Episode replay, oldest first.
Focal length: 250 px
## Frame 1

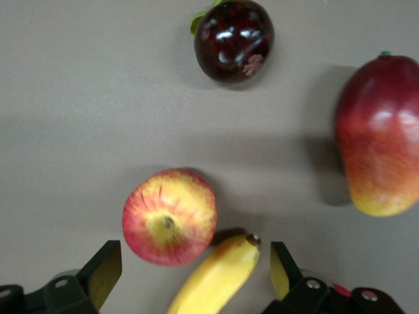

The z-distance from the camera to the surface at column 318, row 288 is 10.2 centimetres.
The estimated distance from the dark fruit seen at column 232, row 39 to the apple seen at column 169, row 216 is 13.3 centimetres.
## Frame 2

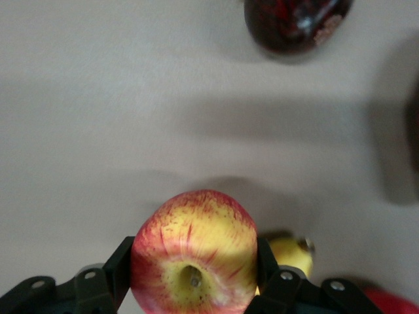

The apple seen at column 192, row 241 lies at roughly 12.0 centimetres from the camera.
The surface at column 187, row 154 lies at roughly 20.1 centimetres from the camera.
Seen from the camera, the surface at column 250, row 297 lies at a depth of 12.8 centimetres.
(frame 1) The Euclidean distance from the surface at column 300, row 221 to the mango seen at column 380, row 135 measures 10.4 centimetres.
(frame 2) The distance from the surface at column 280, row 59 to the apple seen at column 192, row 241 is 13.9 centimetres.
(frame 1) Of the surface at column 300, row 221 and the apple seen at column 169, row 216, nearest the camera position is the apple seen at column 169, row 216.
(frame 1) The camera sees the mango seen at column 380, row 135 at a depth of 17.4 centimetres.
